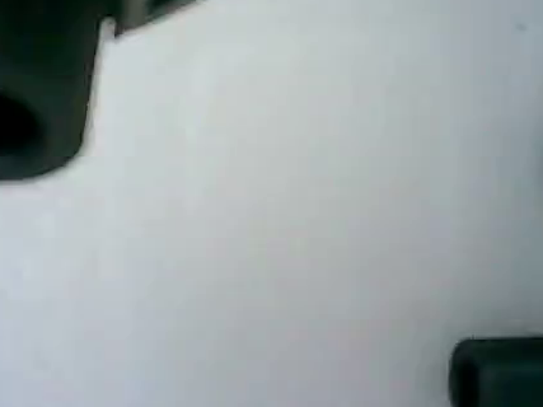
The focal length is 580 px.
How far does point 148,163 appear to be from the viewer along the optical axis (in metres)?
0.250

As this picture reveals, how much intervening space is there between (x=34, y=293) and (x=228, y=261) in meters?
0.088

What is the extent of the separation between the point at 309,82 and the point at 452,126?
0.205 feet

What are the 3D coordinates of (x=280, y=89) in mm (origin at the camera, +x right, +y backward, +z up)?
(4, -250, 49)

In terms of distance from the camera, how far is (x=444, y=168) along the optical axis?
0.252 meters

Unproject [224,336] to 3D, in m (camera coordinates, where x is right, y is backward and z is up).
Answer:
(-0.021, -0.253, -0.058)

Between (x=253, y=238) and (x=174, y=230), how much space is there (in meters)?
0.035

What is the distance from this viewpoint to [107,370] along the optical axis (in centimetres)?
25.3

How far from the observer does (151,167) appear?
251 mm

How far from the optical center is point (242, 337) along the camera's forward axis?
253mm

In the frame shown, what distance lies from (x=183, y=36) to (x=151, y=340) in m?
0.134

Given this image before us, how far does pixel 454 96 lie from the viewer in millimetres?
251

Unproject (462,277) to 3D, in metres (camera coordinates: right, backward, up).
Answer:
(0.080, -0.253, -0.031)

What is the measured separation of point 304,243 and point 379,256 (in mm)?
32

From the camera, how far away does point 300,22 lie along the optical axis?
0.819 ft

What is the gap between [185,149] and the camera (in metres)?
0.250

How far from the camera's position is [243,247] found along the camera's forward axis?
25.2cm

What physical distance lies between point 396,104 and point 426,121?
0.015 metres
